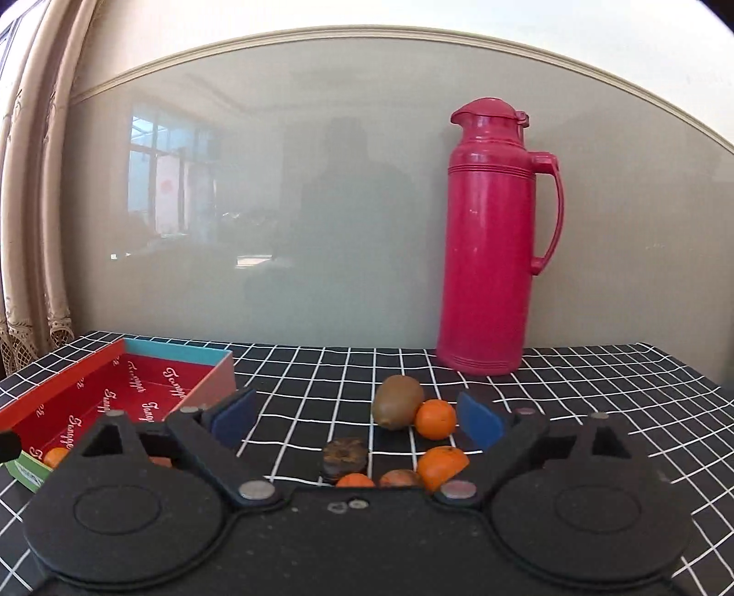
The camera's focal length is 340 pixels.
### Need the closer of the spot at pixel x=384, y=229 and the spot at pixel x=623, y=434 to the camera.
The spot at pixel x=623, y=434.

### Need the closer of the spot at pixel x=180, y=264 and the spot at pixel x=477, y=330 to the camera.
The spot at pixel x=477, y=330.

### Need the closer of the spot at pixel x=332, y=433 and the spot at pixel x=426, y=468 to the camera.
The spot at pixel x=426, y=468.

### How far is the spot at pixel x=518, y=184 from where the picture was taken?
0.384 m.

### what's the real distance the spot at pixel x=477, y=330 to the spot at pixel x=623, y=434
0.380 m.

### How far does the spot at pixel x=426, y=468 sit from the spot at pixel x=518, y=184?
0.354 m.

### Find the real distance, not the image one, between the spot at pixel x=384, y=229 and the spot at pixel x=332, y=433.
0.330 m.

